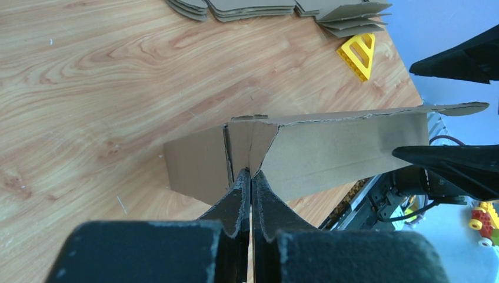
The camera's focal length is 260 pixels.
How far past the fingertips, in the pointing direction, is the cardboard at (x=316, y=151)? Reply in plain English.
The forward offset of the cardboard at (x=316, y=151) from the gripper's fingertips along the gripper's axis is 0.040 m.
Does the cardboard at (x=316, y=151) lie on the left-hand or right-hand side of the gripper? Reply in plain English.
The lateral correction needed for the cardboard at (x=316, y=151) is to the right.
